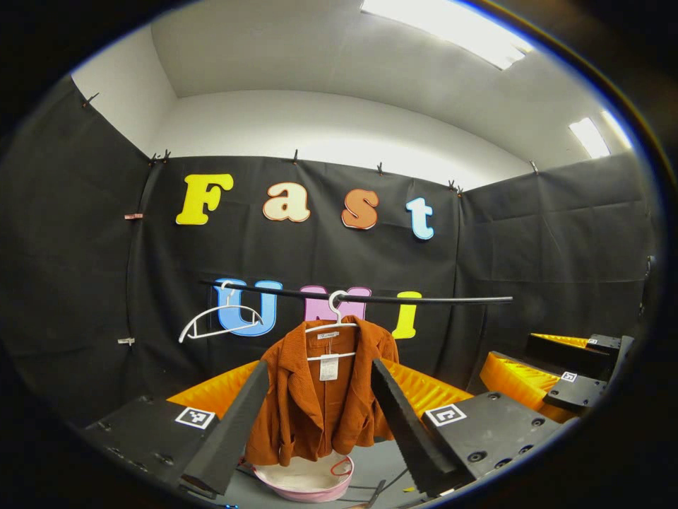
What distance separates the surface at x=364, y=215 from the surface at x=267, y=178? That's roughly 56.2 centimetres.
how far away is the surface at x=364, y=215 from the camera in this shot The camera is 115.9 centimetres from the surface at x=364, y=215.
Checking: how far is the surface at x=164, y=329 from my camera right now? The camera is 84.1 centimetres from the surface at x=164, y=329.
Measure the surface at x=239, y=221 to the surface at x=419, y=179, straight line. 107.4 centimetres or so.
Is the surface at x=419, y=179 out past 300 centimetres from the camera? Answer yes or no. no
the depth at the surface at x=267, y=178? I'd say 109.0 centimetres.
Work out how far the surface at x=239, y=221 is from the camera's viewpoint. Maybe 102.3 centimetres.
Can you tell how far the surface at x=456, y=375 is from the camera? Estimated at 105.6 centimetres.
